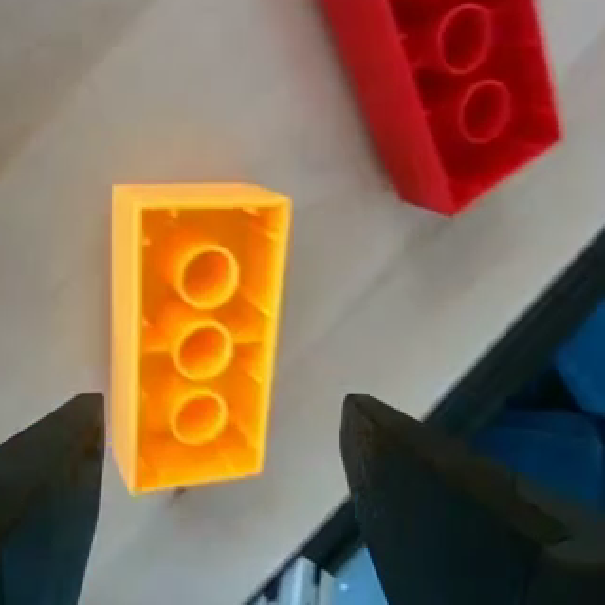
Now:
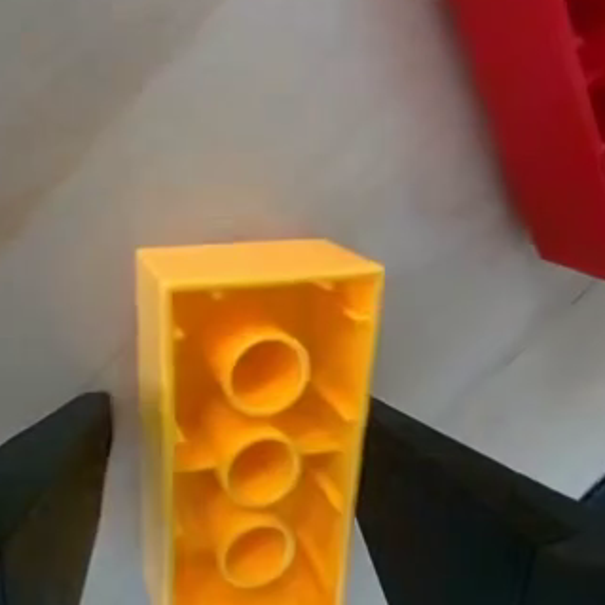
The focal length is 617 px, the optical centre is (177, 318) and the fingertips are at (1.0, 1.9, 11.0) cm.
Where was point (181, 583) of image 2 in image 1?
[142, 437]
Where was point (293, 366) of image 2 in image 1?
[226, 272]
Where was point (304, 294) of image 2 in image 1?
[235, 217]
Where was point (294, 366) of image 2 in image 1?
[228, 272]
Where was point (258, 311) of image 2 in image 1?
[202, 229]
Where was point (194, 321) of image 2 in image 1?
[157, 233]
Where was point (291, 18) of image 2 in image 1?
[207, 12]
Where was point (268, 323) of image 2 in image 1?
[209, 237]
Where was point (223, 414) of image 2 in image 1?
[175, 306]
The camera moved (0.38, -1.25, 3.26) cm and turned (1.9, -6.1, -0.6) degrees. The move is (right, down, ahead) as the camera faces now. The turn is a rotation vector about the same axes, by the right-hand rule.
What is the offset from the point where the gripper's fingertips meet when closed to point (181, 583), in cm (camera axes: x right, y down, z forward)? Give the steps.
Same point in image 1: (142, 437)
Lens distortion: small
Without the rotation = (142, 437) rotated by (-1.9, 6.1, 0.6) degrees = (206, 458)
Parallax in y = 458 - 583 = -125 px
Pixels from centre = 458 - 318 = 140 px
Depth = (focal length × move down - pixels from centre × move ahead) / parallax = (617 × (-1.25) - 140 × 3.26) / (-125) = (-771.25 - 456.4) / (-125) = -1227.65 / (-125) = 9.8 cm
Right of the camera = (x - centre x) × depth / focal length = (181 - 177) × 9.8 / 617 = 0.1 cm
Down from the camera = (y - centre y) × depth / focal length = (583 - 318) × 9.8 / 617 = 4.2 cm
Offset = (right, down, depth) - fingertips = (0.1, 4.2, 9.8) - (1.0, 1.9, 11.0) = (-0.9, 2.3, -1.2) cm
Between the fingers? no
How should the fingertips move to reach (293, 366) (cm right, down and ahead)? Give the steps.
Same point in image 1: (226, 272)
Lens distortion: small
Without the rotation = (226, 272) rotated by (-1.9, 6.1, 0.6) degrees = (293, 293)
Parallax in y = 293 - 366 = -73 px
Pixels from centre = 293 - 318 = -25 px
Depth = (focal length × move down - pixels from centre × move ahead) / parallax = (617 × (-1.25) - (-25) × 3.26) / (-73) = (-771.25 - (-81.5)) / (-73) = -689.75 / (-73) = 9.4 cm
Right of the camera = (x - centre x) × depth / focal length = (293 - 177) × 9.4 / 617 = 1.8 cm
Down from the camera = (y - centre y) × depth / focal length = (366 - 318) × 9.4 / 617 = 0.7 cm
Offset = (right, down, depth) - fingertips = (1.8, 0.7, 9.4) - (1.0, 1.9, 11.0) = (0.8, -1.2, -1.6) cm
Between the fingers? maybe
